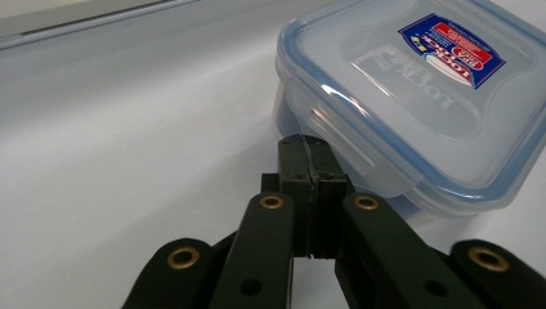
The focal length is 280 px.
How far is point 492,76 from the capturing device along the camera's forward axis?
0.362 feet

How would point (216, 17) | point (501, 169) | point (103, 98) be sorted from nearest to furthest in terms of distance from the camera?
point (501, 169) → point (103, 98) → point (216, 17)

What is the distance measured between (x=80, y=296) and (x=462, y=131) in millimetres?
140

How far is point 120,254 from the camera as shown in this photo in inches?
4.01

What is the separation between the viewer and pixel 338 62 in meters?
0.10

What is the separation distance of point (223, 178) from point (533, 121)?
123mm

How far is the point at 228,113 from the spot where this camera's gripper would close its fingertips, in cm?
5.1

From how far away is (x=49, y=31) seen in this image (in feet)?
0.47

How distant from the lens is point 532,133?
9.9 cm

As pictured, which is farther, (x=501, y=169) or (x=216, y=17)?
(x=216, y=17)

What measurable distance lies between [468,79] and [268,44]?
112mm

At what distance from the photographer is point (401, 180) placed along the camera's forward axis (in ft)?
0.30

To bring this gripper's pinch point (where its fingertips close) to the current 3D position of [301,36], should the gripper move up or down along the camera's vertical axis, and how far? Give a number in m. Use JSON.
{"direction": "up", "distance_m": 0.046}

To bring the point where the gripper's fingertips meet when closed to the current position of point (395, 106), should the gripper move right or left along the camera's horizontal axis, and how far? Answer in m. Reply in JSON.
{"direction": "right", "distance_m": 0.032}

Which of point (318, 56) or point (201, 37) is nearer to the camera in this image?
point (318, 56)

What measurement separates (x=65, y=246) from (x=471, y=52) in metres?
0.18

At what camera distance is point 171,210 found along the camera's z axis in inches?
4.47

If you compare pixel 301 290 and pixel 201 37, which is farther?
pixel 201 37

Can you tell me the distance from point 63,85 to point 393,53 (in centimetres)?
15.0

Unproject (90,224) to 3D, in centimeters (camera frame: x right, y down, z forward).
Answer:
(-6.9, 2.7, 10.5)

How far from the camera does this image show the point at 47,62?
139 mm

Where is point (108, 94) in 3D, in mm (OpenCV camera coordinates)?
(-81, -29, 136)

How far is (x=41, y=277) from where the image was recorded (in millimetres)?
94

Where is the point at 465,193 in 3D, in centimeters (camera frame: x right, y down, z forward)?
(5.7, 1.2, 8.2)

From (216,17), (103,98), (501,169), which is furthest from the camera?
(216,17)

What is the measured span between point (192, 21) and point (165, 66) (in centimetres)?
4.3

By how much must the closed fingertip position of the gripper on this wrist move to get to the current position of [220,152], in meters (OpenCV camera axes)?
(-0.034, -0.003, 0.020)
